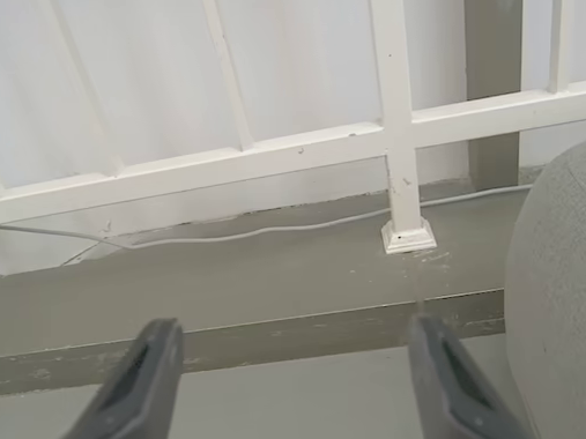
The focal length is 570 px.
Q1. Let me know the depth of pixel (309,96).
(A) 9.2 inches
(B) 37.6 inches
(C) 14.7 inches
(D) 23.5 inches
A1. (B)

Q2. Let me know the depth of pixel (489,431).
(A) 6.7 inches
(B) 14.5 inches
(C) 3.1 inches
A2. (C)

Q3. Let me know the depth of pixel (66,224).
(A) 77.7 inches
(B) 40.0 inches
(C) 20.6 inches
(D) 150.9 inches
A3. (B)

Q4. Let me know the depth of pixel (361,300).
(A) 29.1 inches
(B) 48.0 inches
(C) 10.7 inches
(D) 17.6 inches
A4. (A)

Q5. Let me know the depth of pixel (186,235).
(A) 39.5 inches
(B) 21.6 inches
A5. (A)

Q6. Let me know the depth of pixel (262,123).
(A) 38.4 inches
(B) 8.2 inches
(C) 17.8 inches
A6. (A)

